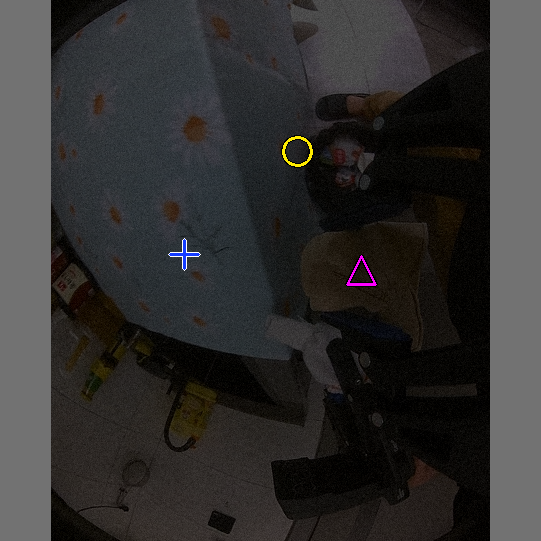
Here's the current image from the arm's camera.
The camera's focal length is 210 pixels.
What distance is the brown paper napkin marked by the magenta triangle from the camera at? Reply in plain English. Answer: Somewhere near 9.9 centimetres.
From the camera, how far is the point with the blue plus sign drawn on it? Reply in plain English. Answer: Roughly 19.1 centimetres from the viewpoint.
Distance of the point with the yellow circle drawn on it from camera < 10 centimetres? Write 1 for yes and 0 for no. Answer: 0
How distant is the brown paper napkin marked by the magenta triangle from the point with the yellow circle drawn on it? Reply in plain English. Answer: I'd say 26.6 centimetres.
